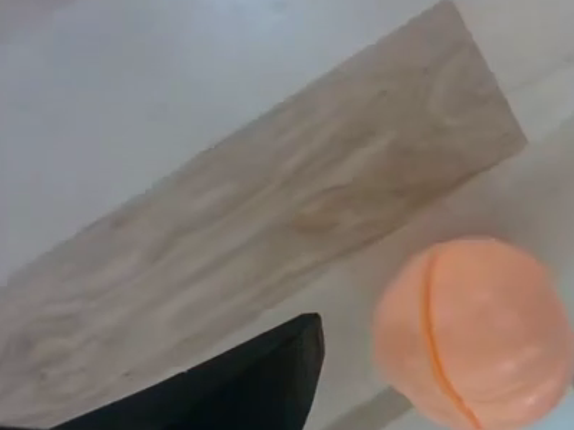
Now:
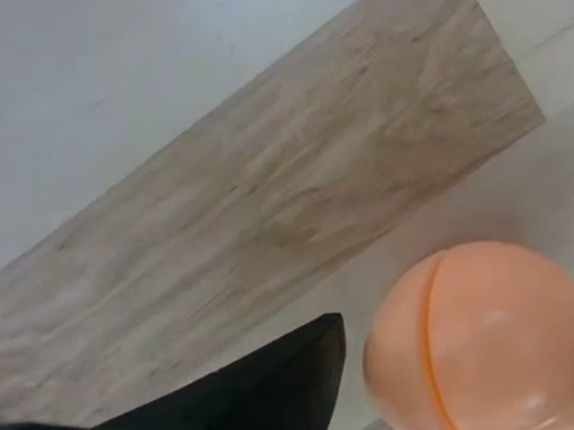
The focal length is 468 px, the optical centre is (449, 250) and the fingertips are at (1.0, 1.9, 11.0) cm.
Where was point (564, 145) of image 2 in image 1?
[543, 164]
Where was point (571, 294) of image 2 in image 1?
[544, 284]
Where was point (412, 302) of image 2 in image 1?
[417, 283]
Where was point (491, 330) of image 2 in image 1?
[480, 309]
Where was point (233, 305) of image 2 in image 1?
[259, 283]
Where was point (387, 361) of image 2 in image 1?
[396, 330]
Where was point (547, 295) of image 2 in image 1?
[524, 284]
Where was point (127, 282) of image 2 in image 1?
[168, 259]
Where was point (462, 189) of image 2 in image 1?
[459, 195]
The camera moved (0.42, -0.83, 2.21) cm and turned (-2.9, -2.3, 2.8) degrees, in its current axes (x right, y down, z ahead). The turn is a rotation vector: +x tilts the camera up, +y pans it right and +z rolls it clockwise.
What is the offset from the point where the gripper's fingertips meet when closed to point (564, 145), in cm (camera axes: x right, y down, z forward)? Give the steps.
In image 1: (543, 164)
Lens distortion: small
Without the rotation = (543, 164) rotated by (2.9, 2.3, -2.8) degrees = (559, 133)
Shift in y = 133 - 145 = -12 px
Pixels from centre = 133 - 250 = -117 px
Depth = (focal length * move down - pixels from centre * move ahead) / shift = (468 * (-0.83) - (-117) * 2.21) / (-12) = (-388.44 - (-258.57)) / (-12) = -129.87 / (-12) = 10.8 cm
Right of the camera = (x - centre x) * depth / focal length = (564 - 449) * 10.8 / 468 = 2.7 cm
Down from the camera = (y - centre y) * depth / focal length = (145 - 250) * 10.8 / 468 = -2.4 cm
Offset = (right, down, depth) - fingertips = (2.7, -2.4, 10.8) - (1.0, 1.9, 11.0) = (1.7, -4.3, -0.2) cm
Between the fingers? no
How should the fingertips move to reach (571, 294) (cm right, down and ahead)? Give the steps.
In image 1: (544, 284)
Lens distortion: small
Without the rotation = (544, 284) rotated by (2.9, 2.3, -2.8) degrees = (564, 255)
Shift in y = 255 - 294 = -39 px
Pixels from centre = 255 - 250 = 5 px
Depth = (focal length * move down - pixels from centre * move ahead) / shift = (468 * (-0.83) - 5 * 2.21) / (-39) = (-388.44 - 11.05) / (-39) = -399.49 / (-39) = 10.2 cm
Right of the camera = (x - centre x) * depth / focal length = (571 - 449) * 10.2 / 468 = 2.7 cm
Down from the camera = (y - centre y) * depth / focal length = (294 - 250) * 10.2 / 468 = 1.0 cm
Offset = (right, down, depth) - fingertips = (2.7, 1.0, 10.2) - (1.0, 1.9, 11.0) = (1.7, -0.9, -0.8) cm
Between the fingers? maybe
